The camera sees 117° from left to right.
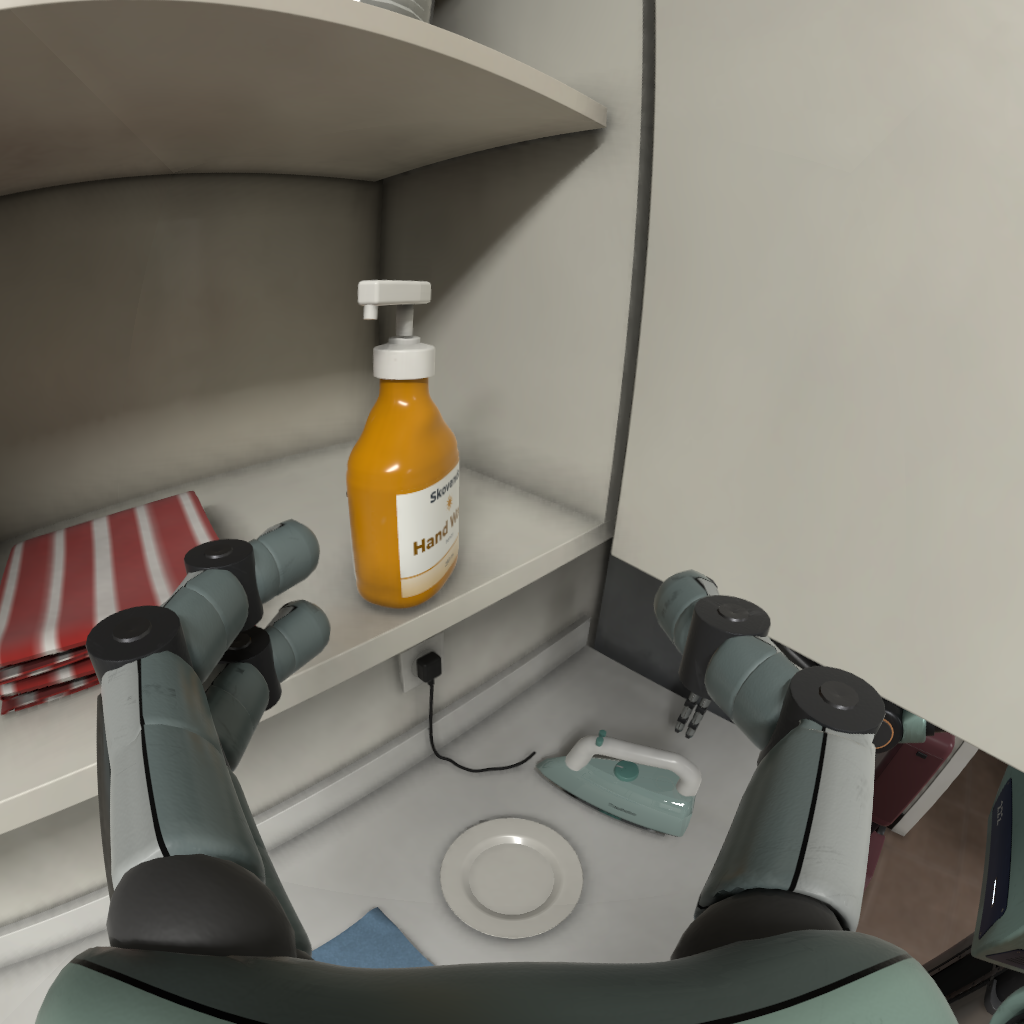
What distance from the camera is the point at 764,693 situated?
0.082m

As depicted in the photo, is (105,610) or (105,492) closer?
(105,610)

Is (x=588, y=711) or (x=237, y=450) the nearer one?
(x=237, y=450)

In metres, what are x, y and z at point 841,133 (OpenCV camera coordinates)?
(0.164, -0.188, 0.160)

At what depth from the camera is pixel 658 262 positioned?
26.8cm

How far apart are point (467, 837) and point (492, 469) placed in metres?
0.581

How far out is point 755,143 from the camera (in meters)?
0.196

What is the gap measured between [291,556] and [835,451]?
246 mm

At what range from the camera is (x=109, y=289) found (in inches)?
11.41

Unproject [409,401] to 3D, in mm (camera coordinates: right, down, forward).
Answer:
(-50, -54, 236)

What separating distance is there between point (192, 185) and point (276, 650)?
0.431 meters

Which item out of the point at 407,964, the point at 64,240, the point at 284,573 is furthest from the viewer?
the point at 407,964

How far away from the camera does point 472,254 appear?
0.385 metres

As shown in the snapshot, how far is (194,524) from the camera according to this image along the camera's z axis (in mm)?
274

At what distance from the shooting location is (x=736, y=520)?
27.4cm

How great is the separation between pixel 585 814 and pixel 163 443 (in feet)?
2.592

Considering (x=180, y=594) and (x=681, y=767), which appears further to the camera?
(x=681, y=767)

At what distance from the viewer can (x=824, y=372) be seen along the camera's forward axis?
0.212 meters

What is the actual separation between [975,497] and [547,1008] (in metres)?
0.260

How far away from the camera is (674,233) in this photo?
254 millimetres

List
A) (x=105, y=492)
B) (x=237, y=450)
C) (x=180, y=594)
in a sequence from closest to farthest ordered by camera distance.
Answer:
(x=180, y=594)
(x=105, y=492)
(x=237, y=450)

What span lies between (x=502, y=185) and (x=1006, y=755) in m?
0.516

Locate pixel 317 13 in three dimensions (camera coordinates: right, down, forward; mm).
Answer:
(-78, -200, 119)
